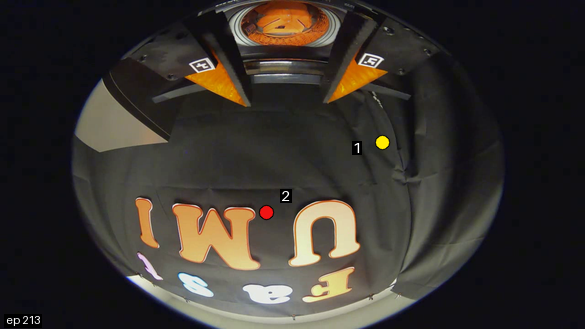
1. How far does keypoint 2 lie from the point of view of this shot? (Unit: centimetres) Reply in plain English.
From the lens, keypoint 2 is about 51.8 cm away.
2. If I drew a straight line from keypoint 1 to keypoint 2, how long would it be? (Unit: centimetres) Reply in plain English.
From keypoint 1 to keypoint 2 it is 62.4 cm.
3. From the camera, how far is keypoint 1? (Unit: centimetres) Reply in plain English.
Keypoint 1 appears at a camera distance of 59.2 cm.
